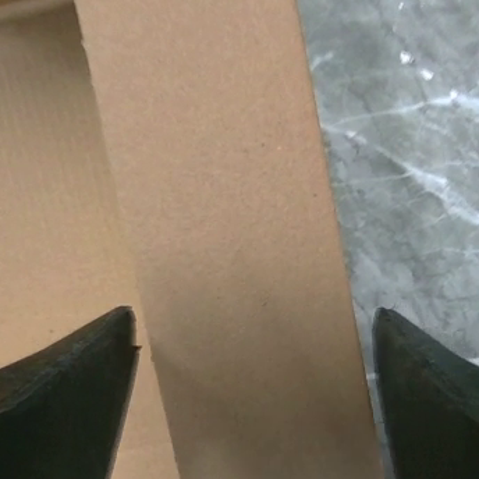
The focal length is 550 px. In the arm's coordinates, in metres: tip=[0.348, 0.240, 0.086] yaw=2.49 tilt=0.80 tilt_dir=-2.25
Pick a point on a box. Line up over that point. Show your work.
Box: at (6, 194)
Going straight down, the gripper lands at: (252, 320)
Offset right in the picture ≈ -0.099 m
Offset up in the picture ≈ 0.037 m
Picture right, in the arm's axes = (cos(yaw), sin(yaw)) = (cos(2.49), sin(2.49)) = (-0.795, 0.606)
Picture up, in the arm's axes = (-sin(yaw), cos(yaw)) = (-0.606, -0.795)
Move = offset right · picture right + offset up · picture up = -0.099 · (-0.795, 0.606) + 0.037 · (-0.606, -0.795) = (0.056, -0.089) m
Goal = tip + move = (0.348, 0.240) + (0.056, -0.089) = (0.404, 0.151) m
Distance to move = √(0.056² + (-0.089)²) = 0.105 m
Lined up before moving (within 0.02 m)? 0.105 ≥ 0.02, so no
